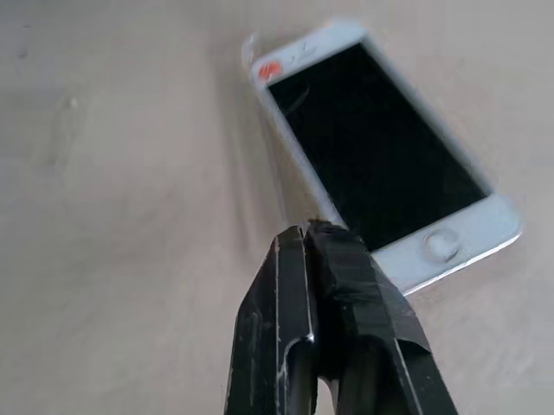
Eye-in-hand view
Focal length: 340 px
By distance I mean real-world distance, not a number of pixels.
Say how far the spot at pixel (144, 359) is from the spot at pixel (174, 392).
Around 1.5 centimetres.
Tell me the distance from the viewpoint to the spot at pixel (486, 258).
Around 11.9 centimetres.
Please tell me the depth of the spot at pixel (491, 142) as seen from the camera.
Around 13.6 centimetres.
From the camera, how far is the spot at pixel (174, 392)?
Around 11.0 centimetres.
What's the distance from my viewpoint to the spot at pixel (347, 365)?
Around 5.8 centimetres.
